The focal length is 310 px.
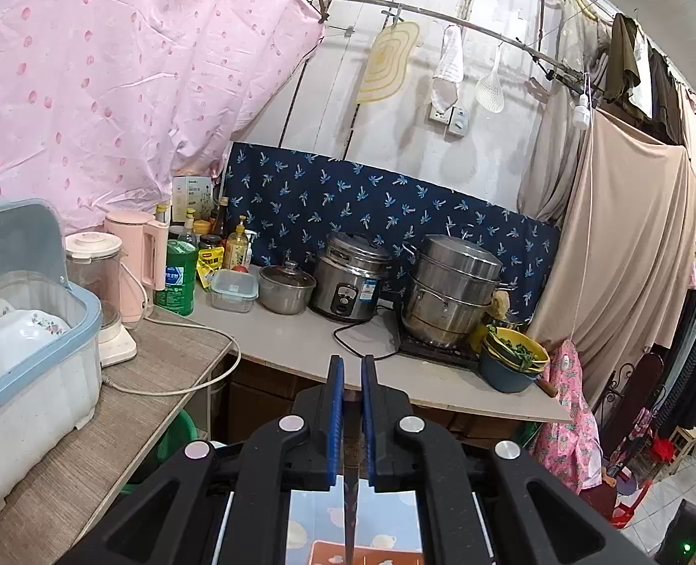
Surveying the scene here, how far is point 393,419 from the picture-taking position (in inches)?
3.18

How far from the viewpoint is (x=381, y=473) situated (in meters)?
0.062

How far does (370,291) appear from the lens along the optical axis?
39.42 inches

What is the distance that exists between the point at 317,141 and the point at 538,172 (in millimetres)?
981

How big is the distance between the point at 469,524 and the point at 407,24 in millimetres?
1289

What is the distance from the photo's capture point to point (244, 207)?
122.7 centimetres

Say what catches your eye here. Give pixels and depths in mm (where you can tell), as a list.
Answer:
- rice cooker (351, 284): 972 mm
- brown chopstick (350, 524)
- dish bin (15, 359)
- steel steamer pot (451, 288): 870 mm
- counter (300, 338): 851 mm
- blender (105, 279): 454 mm

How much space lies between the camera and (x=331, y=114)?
3.843 feet

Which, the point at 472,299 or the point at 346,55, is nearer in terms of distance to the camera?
the point at 472,299

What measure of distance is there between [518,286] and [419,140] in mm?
736

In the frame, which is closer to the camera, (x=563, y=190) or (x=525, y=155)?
(x=563, y=190)

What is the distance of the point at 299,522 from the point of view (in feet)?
1.196

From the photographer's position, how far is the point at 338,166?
1132 millimetres

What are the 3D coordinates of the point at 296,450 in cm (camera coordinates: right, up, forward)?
(-1.3, -4.3, 7.0)

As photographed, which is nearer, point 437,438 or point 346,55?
point 437,438

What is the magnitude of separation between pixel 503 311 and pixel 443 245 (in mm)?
367

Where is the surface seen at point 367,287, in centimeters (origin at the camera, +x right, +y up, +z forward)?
(6.3, -1.6, 99.1)

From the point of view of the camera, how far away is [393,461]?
6.6 cm
